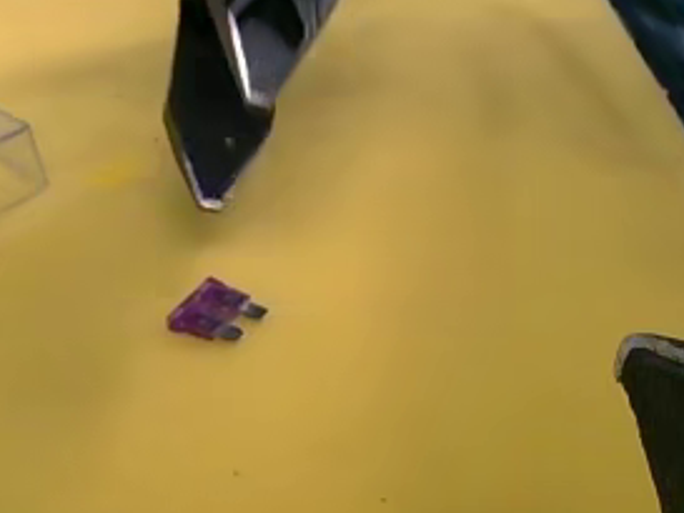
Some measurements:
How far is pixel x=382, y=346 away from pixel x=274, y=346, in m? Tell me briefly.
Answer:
Close to 0.024 metres.
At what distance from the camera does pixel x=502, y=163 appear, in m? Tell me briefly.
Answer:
Estimated at 0.281 metres.
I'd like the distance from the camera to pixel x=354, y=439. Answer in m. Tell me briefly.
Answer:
Roughly 0.196 metres from the viewpoint.
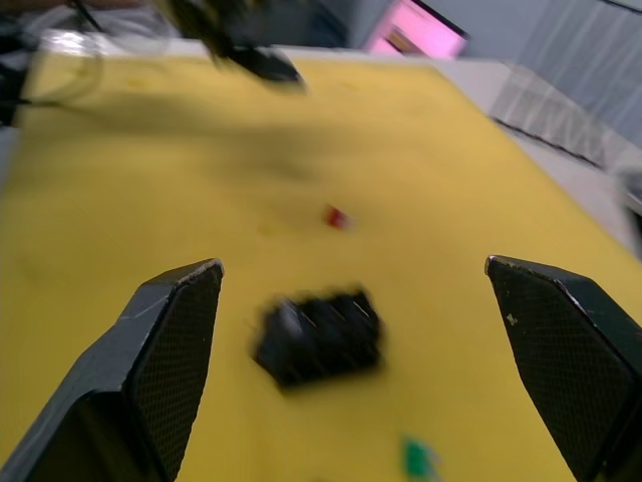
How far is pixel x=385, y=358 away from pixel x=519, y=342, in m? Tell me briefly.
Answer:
Close to 0.166 metres.
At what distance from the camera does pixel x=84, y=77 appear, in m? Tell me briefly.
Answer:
Estimated at 0.424 metres.
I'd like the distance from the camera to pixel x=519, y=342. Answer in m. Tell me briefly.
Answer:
Roughly 0.090 metres from the viewpoint.
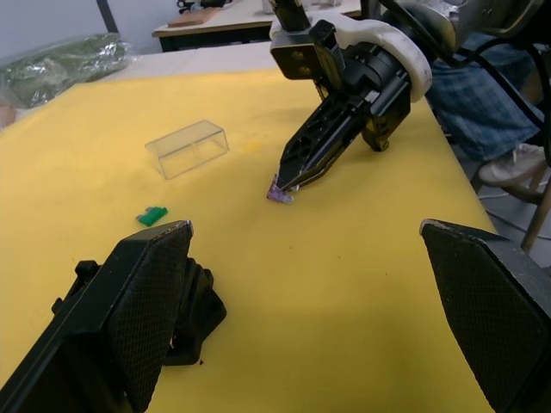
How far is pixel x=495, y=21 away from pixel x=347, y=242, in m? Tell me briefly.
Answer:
Close to 0.195 metres.
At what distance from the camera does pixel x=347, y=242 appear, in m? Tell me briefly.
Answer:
Estimated at 0.197 metres.
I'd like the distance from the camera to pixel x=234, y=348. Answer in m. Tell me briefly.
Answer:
Roughly 0.160 metres from the viewpoint.
